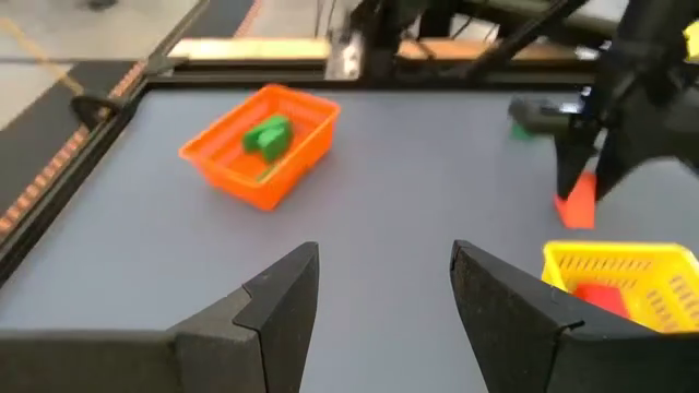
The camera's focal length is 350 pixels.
Pixel (x=546, y=131) — depth?
30.6cm

For pixel (x=672, y=31) and pixel (x=484, y=28), whose distance to the camera is larger?
Pixel (x=484, y=28)

For this image, determine the depth of pixel (x=73, y=199).
40.9cm

How far is pixel (x=484, y=28) from pixel (x=276, y=181)?
56.1cm

Work out how far pixel (x=406, y=320) is from the camera's viewpoint.
30.6cm

What is the depth value of pixel (x=276, y=181)?
36.4cm

Compute the depth of pixel (x=336, y=76) in camera coordinates.
53.8cm

